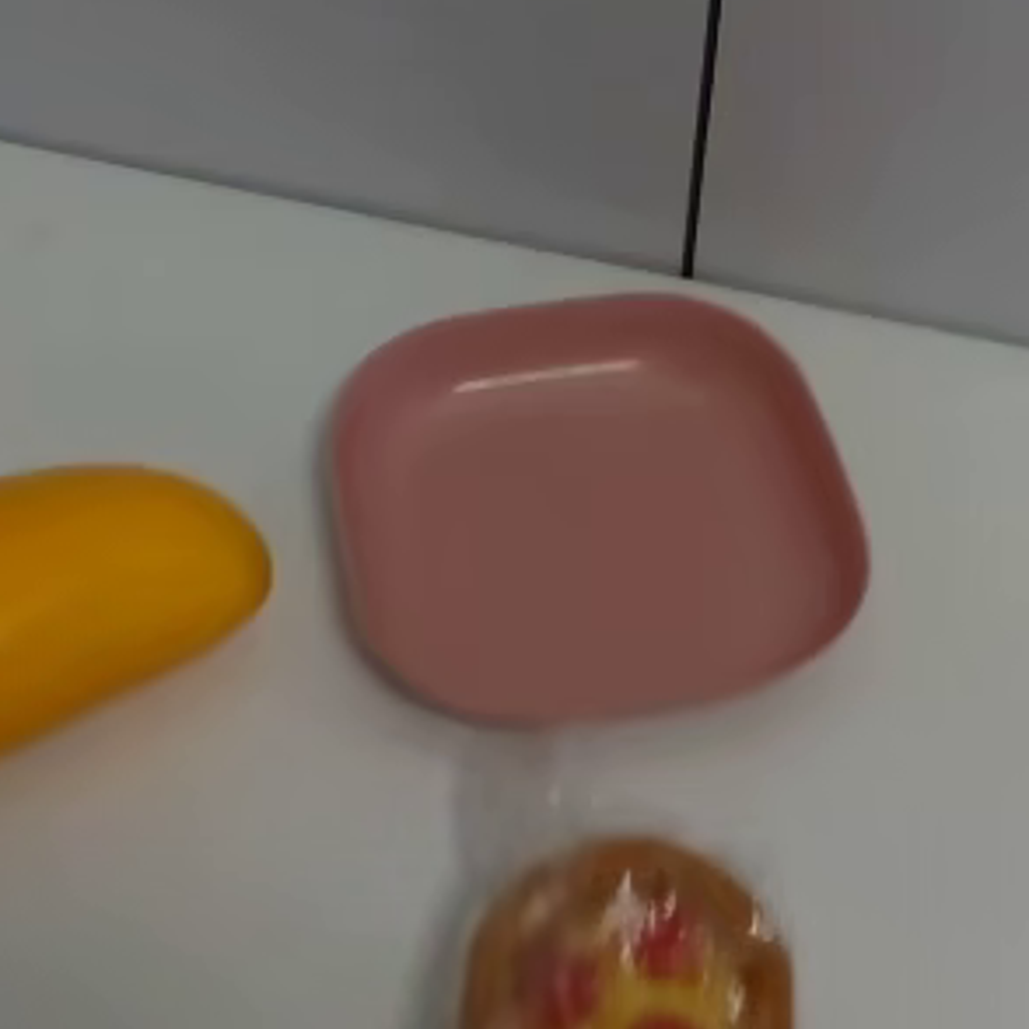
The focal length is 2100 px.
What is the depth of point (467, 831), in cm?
48.5
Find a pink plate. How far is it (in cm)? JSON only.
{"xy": [596, 509], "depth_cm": 54.6}
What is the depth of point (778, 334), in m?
0.596
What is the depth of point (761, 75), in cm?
57.5
